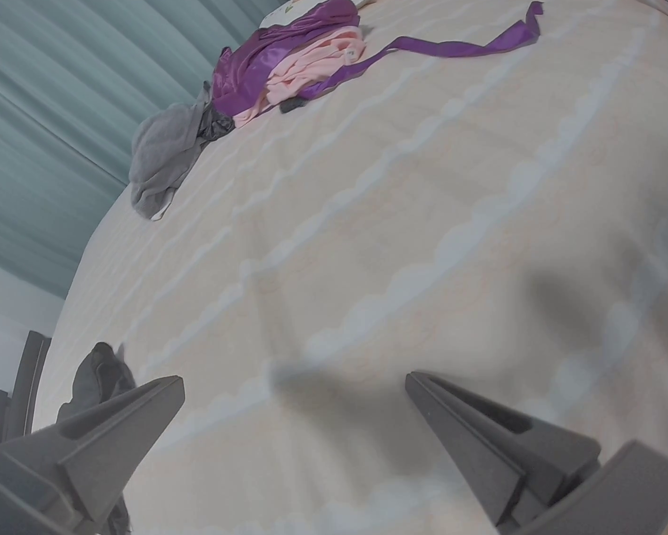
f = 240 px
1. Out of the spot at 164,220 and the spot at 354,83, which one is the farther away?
My answer is the spot at 164,220.
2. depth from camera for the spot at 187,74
99.0 centimeters.
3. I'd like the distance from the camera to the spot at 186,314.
I'd say 19.2 centimeters.
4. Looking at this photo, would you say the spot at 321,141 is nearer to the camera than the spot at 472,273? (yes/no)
No
